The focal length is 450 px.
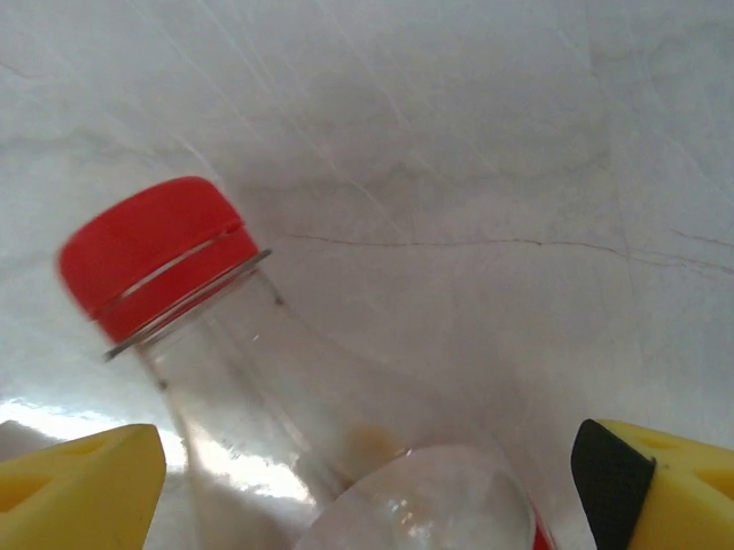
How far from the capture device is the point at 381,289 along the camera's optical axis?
0.112 metres

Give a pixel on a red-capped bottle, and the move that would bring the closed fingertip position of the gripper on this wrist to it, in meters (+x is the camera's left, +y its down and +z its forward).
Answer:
(219, 332), offset (0.036, -0.021, 0.017)

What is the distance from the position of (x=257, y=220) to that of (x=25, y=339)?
0.219 ft

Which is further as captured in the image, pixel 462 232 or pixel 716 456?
pixel 462 232

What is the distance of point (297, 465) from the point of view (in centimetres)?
11.2

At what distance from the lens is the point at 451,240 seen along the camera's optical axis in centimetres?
11.0

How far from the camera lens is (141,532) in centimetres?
8.6

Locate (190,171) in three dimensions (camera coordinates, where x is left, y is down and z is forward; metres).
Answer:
(0.041, -0.025, 0.107)

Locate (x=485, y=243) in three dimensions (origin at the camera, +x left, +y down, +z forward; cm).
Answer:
(-3.1, -0.8, 11.1)

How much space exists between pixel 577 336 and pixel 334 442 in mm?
68

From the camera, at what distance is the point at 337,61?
0.339ft

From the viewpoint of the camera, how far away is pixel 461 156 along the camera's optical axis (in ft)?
0.352

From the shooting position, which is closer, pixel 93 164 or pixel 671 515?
pixel 671 515

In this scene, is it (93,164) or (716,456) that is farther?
(93,164)

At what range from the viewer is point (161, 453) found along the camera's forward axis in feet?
0.304

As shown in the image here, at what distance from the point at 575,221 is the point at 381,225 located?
1.88 inches

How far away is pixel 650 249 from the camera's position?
11.2 cm

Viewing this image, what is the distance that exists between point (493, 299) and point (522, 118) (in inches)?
1.74
